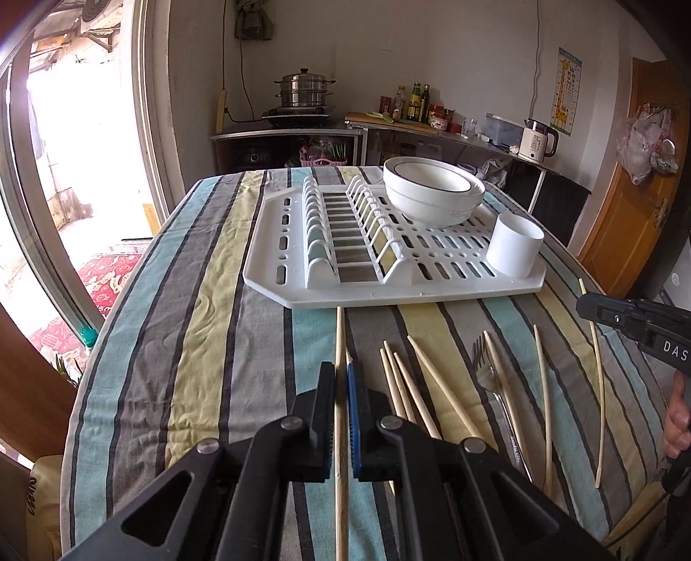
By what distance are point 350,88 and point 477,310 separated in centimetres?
157.2

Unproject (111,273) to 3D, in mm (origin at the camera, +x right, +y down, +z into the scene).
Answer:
(-1502, -81, 1263)

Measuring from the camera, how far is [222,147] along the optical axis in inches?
46.24

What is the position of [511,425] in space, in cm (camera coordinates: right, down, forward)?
(13.6, 11.5, 16.7)

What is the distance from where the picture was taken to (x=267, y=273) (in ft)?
0.893

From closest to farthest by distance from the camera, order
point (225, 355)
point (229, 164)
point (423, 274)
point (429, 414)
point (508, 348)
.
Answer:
point (429, 414), point (225, 355), point (508, 348), point (423, 274), point (229, 164)

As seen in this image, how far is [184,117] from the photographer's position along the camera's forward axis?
2.714 ft

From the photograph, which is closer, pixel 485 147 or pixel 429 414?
pixel 429 414

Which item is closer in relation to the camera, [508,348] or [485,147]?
[508,348]

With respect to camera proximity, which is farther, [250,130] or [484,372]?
[250,130]

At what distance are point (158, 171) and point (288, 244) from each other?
98.6 cm

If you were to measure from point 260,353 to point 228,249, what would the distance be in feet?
0.557

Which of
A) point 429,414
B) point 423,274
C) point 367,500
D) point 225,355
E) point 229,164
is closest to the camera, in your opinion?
point 367,500

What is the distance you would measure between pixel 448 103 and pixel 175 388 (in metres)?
1.797

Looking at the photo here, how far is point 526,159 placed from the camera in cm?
108.2

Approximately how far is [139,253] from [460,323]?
6.203 ft

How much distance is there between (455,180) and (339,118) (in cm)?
120.7

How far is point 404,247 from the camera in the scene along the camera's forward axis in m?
0.336

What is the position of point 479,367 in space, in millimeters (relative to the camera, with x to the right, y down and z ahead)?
(121, 76, 212)

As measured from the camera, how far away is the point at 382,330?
0.784 ft

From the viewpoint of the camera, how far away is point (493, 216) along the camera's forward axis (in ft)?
1.394

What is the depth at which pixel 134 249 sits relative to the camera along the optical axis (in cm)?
140.9

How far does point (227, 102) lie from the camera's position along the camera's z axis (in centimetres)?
109.8
